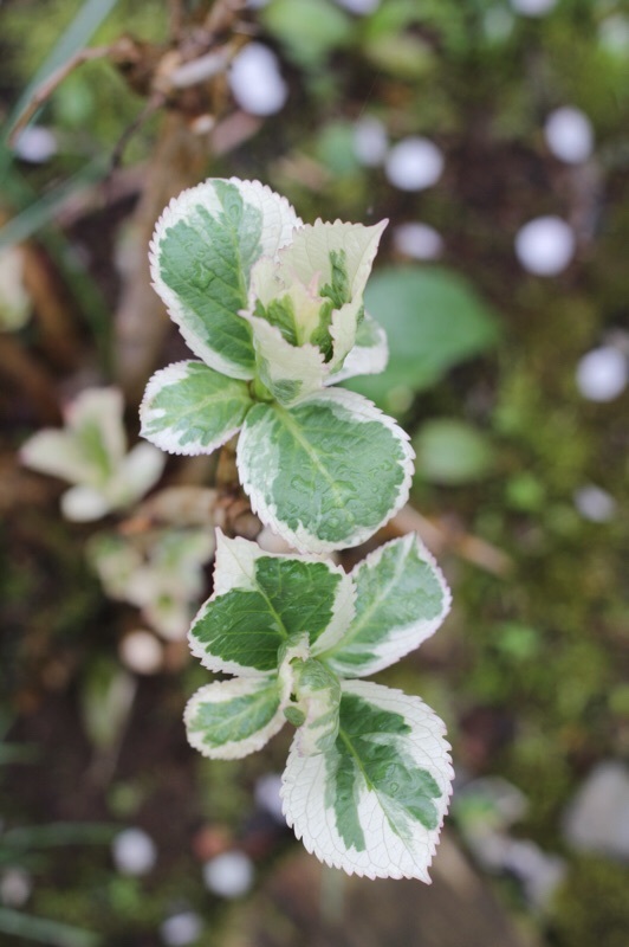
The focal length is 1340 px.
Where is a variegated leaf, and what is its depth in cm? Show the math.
Location: (374, 785)
Endpoints: (352, 873), (395, 690)
Apparent size = √((395 - 352)² + (873 - 690)²) = 188 px
Physical size ≈ 3.9 cm
Depth = focal length × physical size / apparent size = 1340 × 3.9 / 188 = 27.8 cm
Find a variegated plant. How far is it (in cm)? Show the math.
Location: (316, 506)
Endpoints: (235, 179), (368, 875)
Apparent size = √((368 - 235)² + (875 - 179)²) = 709 px
Physical size ≈ 14.8 cm
Depth = focal length × physical size / apparent size = 1340 × 14.8 / 709 = 28.0 cm
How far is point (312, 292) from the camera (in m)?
0.262
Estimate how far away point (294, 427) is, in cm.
28.0
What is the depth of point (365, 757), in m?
0.286
